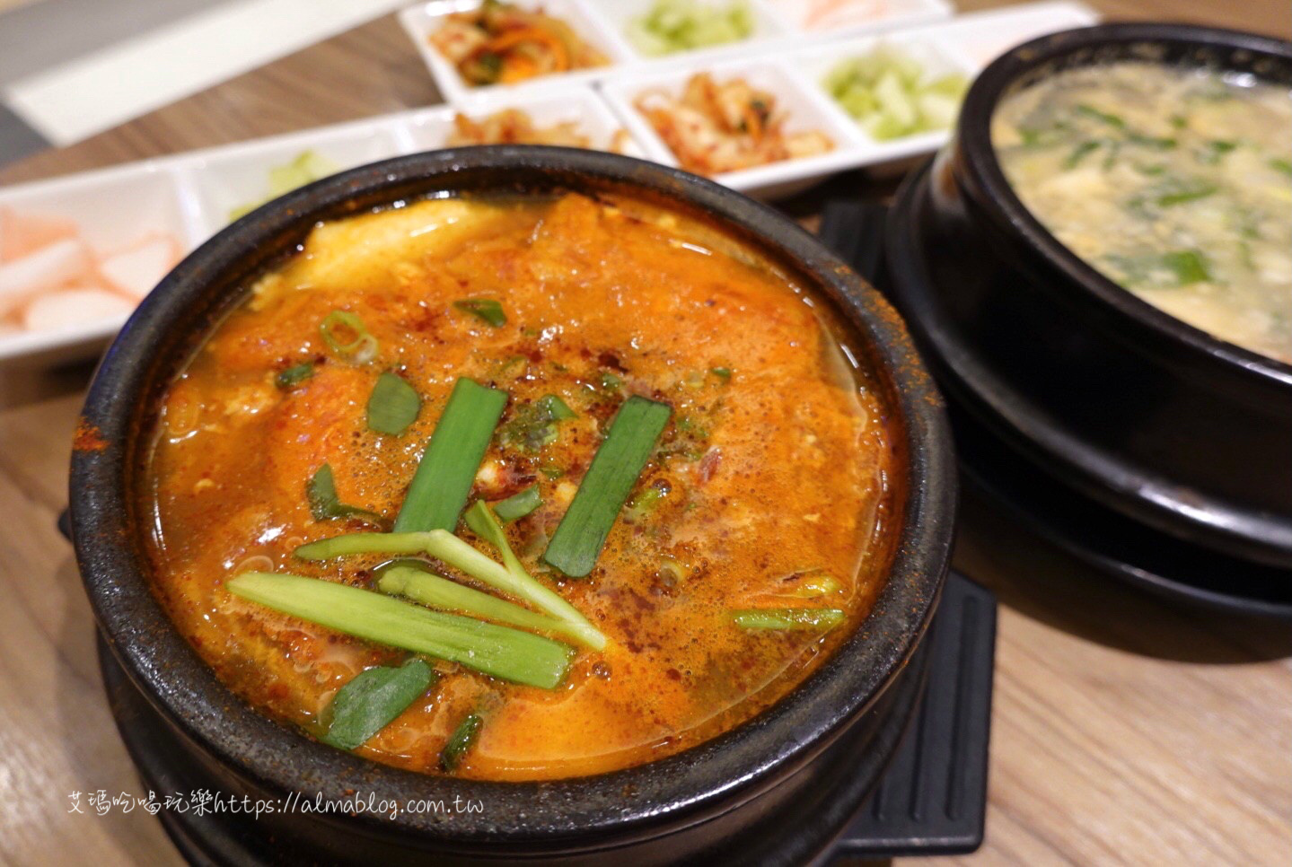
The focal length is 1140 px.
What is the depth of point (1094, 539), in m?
0.297
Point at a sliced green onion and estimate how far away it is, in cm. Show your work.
Location: (411, 626)
Endpoints: (225, 582), (568, 669)
Size in the image = √((568 − 225)² + (669 − 582)²) = 354 px
Real size ≈ 6.4 cm
Depth = focal length × real size ÷ size in the image = 1140 × 6.4 ÷ 354 = 20.6 cm
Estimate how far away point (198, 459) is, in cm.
23.7
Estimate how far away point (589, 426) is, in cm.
24.4
